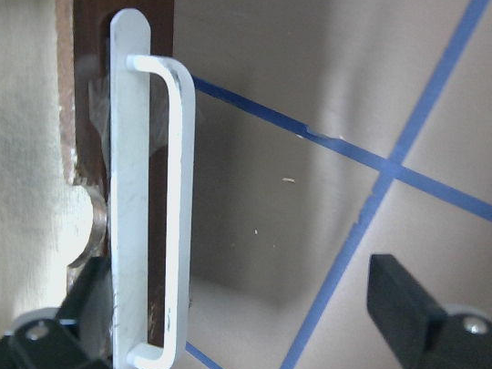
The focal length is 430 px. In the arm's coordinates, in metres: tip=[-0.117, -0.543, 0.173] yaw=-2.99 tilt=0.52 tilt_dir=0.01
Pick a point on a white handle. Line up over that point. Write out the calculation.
White handle: at (137, 357)
Where the gripper would land: (347, 185)
Error right in the picture ≈ -0.072 m
Error up in the picture ≈ -0.072 m
Picture right, in the arm's axes = (cos(yaw), sin(yaw)) = (cos(-2.99), sin(-2.99)) = (-0.989, -0.151)
Picture up, in the arm's axes = (-sin(yaw), cos(yaw)) = (0.151, -0.989)
Move = error right × picture right + error up × picture up = -0.072 × (-0.989, -0.151) + (-0.072) × (0.151, -0.989) = (0.060, 0.082) m
Target = tip + move = (-0.117, -0.543) + (0.060, 0.082) = (-0.057, -0.461) m
Length of the move = √(0.060² + 0.082²) = 0.102 m
Lined up to begin with (within 0.02 m)? 0.102 ≥ 0.02, so no
